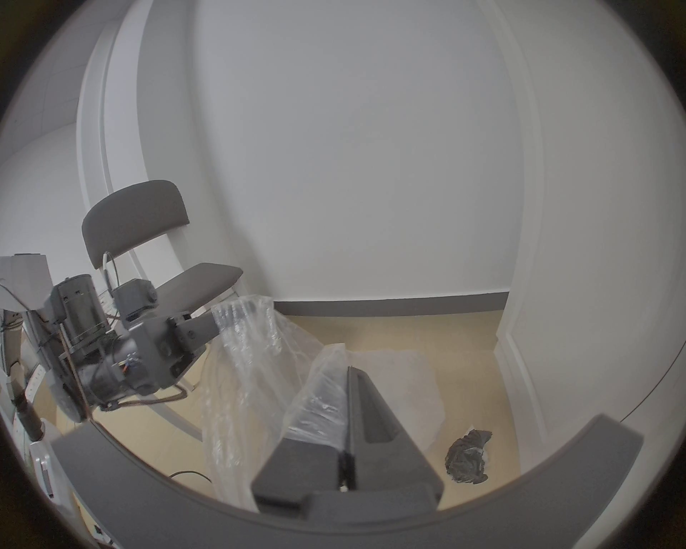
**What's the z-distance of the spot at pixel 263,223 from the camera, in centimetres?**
Roughly 70.1 centimetres.

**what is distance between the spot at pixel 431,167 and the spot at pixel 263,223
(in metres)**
Just about 0.636 metres.

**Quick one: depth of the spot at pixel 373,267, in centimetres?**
Approximately 67.9 centimetres.

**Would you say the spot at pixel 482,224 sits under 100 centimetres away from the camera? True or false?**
True.

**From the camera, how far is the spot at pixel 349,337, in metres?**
Depth: 0.722 metres.

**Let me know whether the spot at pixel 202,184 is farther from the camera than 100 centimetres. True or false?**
False.

